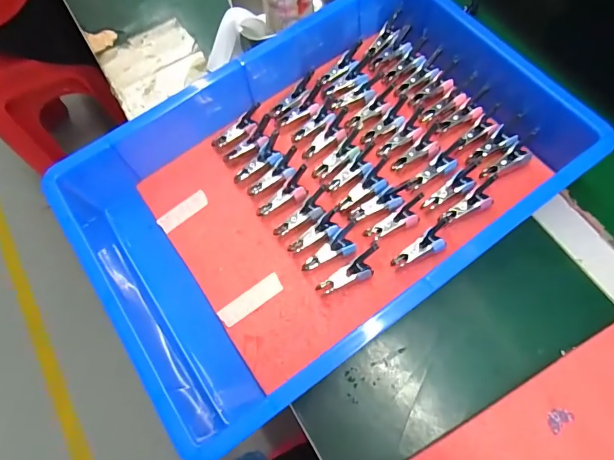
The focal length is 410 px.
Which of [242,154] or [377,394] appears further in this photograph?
[242,154]

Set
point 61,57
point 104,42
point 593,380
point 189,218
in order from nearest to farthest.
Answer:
point 593,380
point 189,218
point 104,42
point 61,57

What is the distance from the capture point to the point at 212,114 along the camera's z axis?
0.448 meters

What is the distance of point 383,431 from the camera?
0.357 meters

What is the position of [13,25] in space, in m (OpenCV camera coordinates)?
(-0.577, -0.402, 0.800)

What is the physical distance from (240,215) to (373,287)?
0.152 meters

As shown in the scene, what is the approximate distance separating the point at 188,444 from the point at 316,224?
0.211m

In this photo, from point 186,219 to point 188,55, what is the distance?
0.229m

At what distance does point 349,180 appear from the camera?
41.1 cm

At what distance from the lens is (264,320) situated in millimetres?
381

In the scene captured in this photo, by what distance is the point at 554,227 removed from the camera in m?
0.408

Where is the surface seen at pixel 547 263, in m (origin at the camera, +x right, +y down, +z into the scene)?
(0.235, 0.032, 0.400)

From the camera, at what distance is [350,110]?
17.21 inches

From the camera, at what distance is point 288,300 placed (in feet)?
1.272

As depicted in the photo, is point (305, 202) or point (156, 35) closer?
point (305, 202)

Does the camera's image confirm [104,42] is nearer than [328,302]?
No

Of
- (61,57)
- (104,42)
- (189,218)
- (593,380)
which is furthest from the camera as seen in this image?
(61,57)

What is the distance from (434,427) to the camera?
357 millimetres

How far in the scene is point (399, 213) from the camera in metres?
0.393

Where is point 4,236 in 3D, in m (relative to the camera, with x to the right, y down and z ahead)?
(-0.940, 0.020, 1.276)

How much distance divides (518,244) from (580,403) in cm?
14.6

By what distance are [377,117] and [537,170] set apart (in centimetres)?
17.1

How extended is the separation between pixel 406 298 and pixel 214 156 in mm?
253
